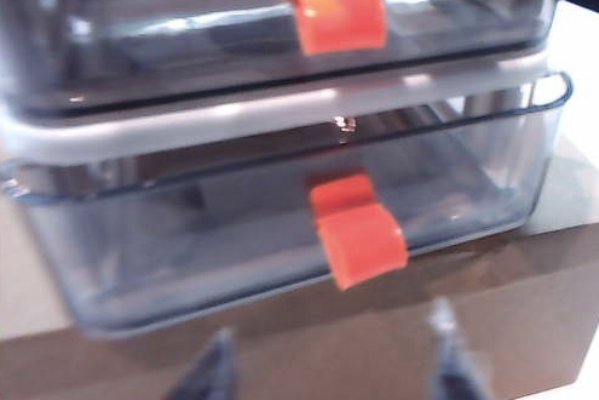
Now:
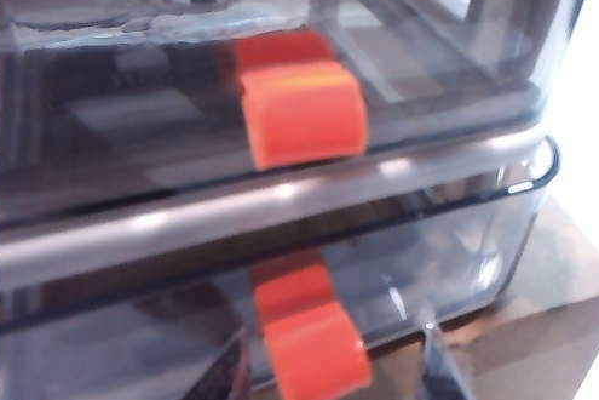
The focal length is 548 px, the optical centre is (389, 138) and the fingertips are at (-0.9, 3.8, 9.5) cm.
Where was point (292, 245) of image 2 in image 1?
[339, 144]
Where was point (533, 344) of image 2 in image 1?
[554, 261]
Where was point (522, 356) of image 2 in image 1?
[545, 273]
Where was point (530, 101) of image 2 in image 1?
[532, 29]
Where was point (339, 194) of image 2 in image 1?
[372, 95]
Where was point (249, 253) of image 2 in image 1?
[302, 148]
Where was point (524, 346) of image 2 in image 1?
[546, 262]
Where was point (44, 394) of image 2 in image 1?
[141, 265]
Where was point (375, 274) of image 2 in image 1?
[411, 187]
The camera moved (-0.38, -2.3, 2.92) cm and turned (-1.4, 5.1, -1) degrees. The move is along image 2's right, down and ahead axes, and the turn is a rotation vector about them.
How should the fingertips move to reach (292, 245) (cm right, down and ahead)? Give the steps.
Same point in image 1: (339, 144)
Lens distortion: small
Without the rotation = (339, 144) rotated by (1.4, -5.1, 1) degrees = (289, 129)
Shift in y = 129 − 245 = -116 px
Pixels from centre = 129 − 138 = -9 px
Depth = (focal length × move down − pixels from centre × move ahead) / shift = (548 × (-2.3) − (-9) × 2.92) / (-116) = (-1260.4 − (-26.28)) / (-116) = -1234.12 / (-116) = 10.6 cm
Right of the camera = (x − centre x) × depth / focal length = (292 − 389) × 10.6 / 548 = -1.9 cm
Down from the camera = (y − centre y) × depth / focal length = (245 − 138) × 10.6 / 548 = 2.1 cm
Offset = (right, down, depth) − fingertips = (-1.9, 2.1, 10.6) − (-0.9, 3.8, 9.5) = (-1.0, -1.7, 1.1) cm
Between the fingers? no
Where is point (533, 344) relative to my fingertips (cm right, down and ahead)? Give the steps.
Same point in image 1: (554, 261)
Lens distortion: small
Without the rotation = (554, 261) rotated by (1.4, -5.1, 1) degrees = (499, 247)
Shift in y = 247 − 344 = -97 px
Pixels from centre = 247 − 138 = 109 px
Depth = (focal length × move down − pixels from centre × move ahead) / shift = (548 × (-2.3) − 109 × 2.92) / (-97) = (-1260.4 − 318.28) / (-97) = -1578.68 / (-97) = 16.3 cm
Right of the camera = (x − centre x) × depth / focal length = (533 − 389) × 16.3 / 548 = 4.3 cm
Down from the camera = (y − centre y) × depth / focal length = (344 − 138) × 16.3 / 548 = 6.1 cm
Offset = (right, down, depth) − fingertips = (4.3, 6.1, 16.3) − (-0.9, 3.8, 9.5) = (5.2, 2.3, 6.8) cm
Between the fingers? no
